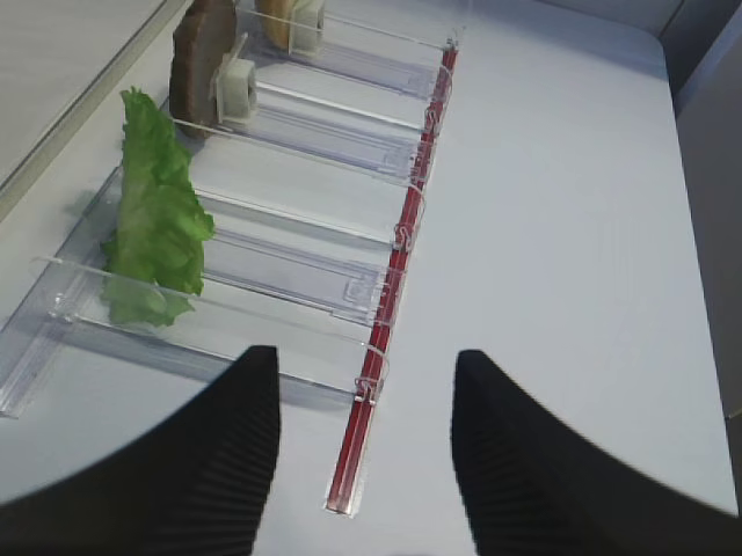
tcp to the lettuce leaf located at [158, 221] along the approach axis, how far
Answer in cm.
14.7 cm.
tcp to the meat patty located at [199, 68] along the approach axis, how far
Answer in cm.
24.5 cm.
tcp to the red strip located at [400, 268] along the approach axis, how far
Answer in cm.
22.0 cm.
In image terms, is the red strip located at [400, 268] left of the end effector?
No.
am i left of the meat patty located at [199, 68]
No.
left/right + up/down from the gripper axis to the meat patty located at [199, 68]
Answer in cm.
Left by 9.9 cm, up by 5.0 cm.
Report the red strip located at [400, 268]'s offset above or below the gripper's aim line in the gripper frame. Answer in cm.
Down by 6.5 cm.
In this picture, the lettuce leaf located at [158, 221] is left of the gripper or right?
Left.
